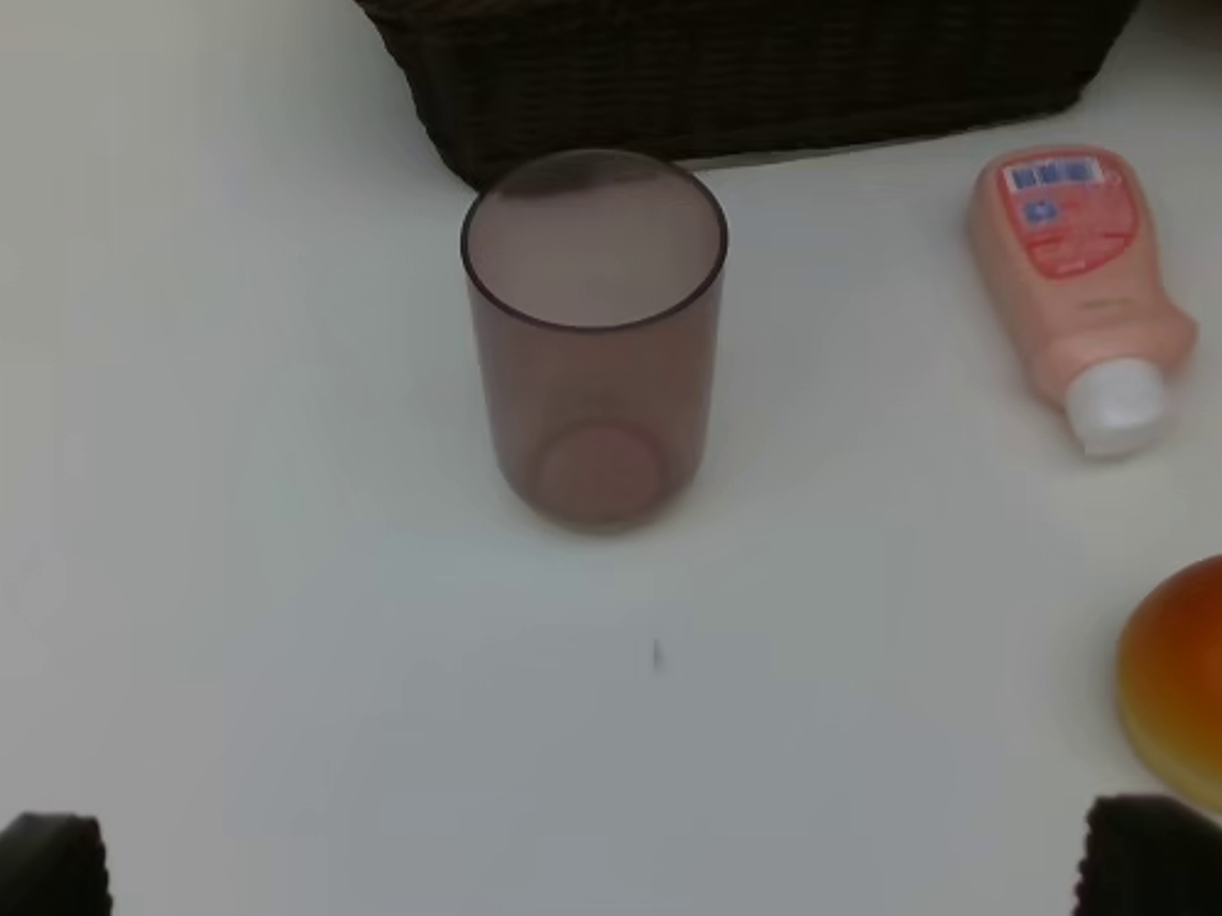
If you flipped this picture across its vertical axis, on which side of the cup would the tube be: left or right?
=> left
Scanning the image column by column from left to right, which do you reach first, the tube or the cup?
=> the cup
